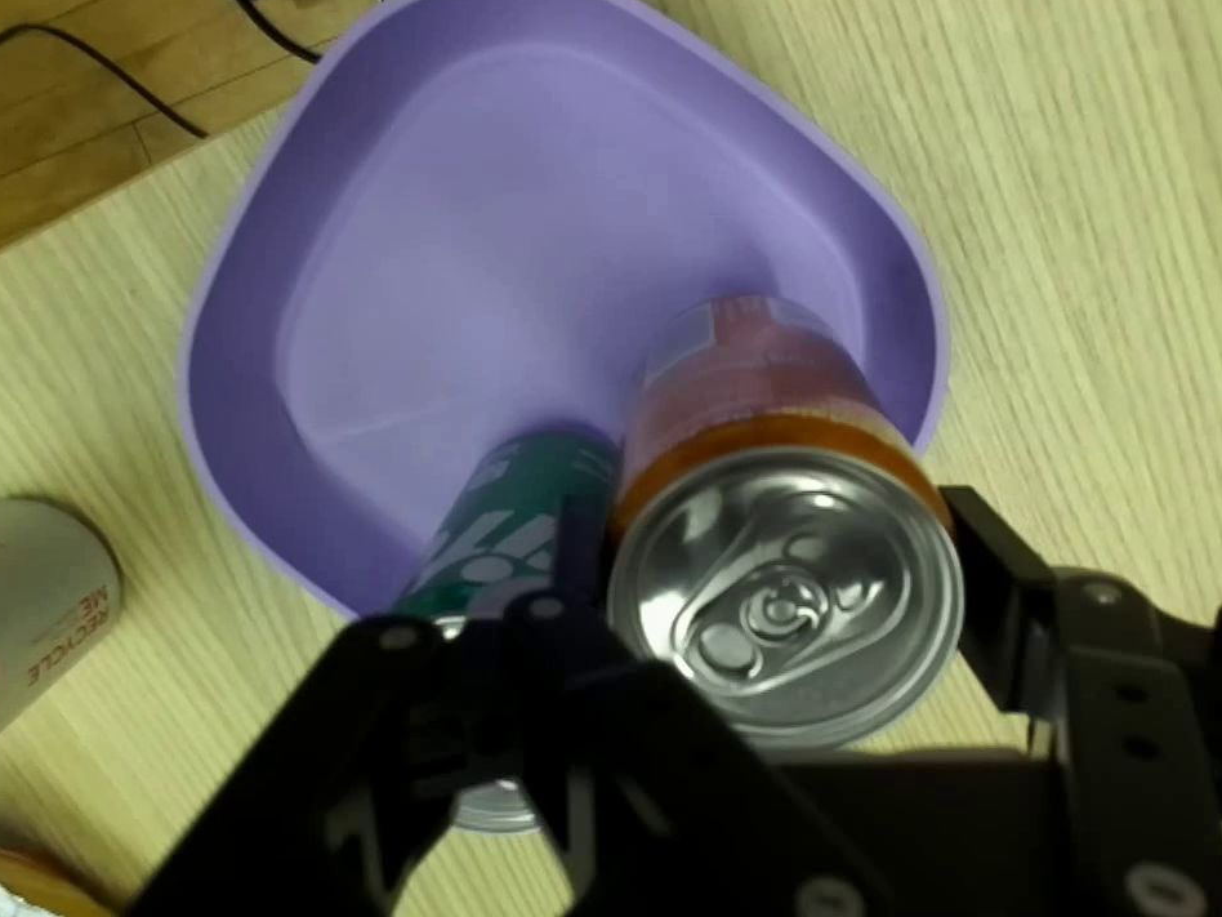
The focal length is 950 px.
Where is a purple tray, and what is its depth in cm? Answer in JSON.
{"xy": [536, 177], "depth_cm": 26.1}
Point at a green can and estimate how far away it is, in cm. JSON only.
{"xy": [548, 461], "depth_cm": 25.9}
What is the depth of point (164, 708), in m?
0.328
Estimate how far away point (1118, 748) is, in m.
0.090
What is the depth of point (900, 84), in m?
0.247
